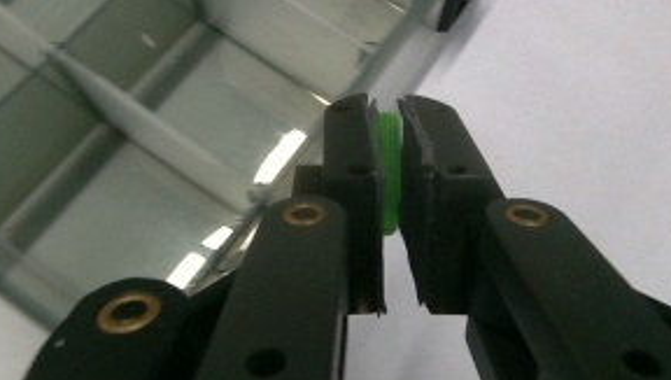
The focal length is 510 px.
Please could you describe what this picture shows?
It shows a black gripper with a small green item pinched between its fingertips, next to a transparent divided box on a whitish surface.
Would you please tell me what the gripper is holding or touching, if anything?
The gripper is holding a thin green object between its jaws.
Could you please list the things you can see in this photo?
A black gripper, a small green object, and a clear box with compartments on a pale surface are in view.
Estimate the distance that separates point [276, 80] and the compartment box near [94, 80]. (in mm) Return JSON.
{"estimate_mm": 63}
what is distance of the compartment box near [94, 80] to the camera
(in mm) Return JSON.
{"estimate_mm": 124}
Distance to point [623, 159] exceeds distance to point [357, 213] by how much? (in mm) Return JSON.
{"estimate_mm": 92}
